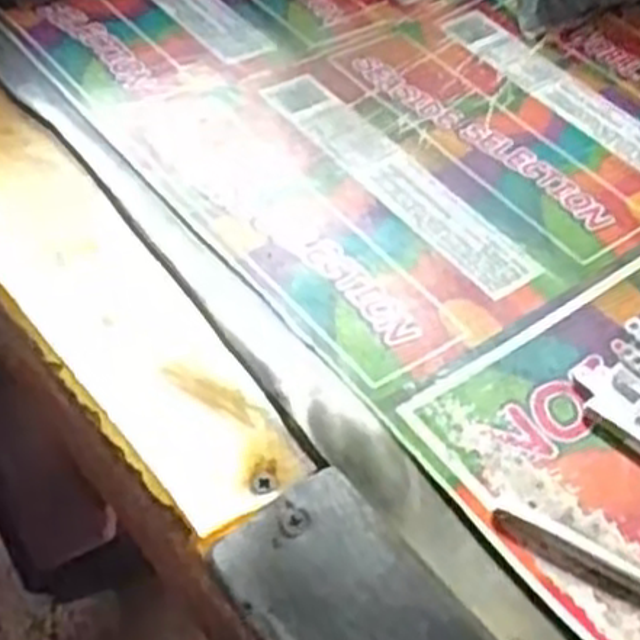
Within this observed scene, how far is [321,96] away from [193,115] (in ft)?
0.20

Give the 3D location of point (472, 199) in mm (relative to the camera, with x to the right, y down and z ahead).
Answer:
(64, -51, 426)

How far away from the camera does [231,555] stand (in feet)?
1.00

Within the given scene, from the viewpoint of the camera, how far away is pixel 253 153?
431 mm

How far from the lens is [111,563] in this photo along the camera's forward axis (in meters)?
0.95

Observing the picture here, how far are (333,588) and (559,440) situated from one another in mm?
98

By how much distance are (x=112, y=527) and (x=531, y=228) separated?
62.3cm

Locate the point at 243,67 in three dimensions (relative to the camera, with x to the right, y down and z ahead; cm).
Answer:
(-3.6, -11.8, 47.4)

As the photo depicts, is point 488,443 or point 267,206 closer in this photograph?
point 488,443

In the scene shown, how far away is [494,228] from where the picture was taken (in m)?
0.41

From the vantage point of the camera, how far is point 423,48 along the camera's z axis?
494 mm

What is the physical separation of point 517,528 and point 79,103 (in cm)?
26.1

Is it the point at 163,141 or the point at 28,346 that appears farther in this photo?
the point at 163,141

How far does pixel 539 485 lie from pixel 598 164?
0.18 meters

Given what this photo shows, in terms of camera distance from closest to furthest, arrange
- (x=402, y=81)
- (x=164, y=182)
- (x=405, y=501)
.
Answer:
(x=405, y=501) < (x=164, y=182) < (x=402, y=81)

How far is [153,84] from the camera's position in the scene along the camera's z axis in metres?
0.46

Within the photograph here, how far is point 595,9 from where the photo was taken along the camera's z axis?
1.714 feet

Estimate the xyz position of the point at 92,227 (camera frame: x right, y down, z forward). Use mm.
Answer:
(-88, -36, 400)

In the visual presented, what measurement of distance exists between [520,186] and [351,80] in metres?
0.10

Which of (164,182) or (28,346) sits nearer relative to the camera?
(28,346)

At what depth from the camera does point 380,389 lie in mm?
351

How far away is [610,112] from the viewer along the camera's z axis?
1.566 feet

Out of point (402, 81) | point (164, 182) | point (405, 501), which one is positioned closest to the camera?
point (405, 501)
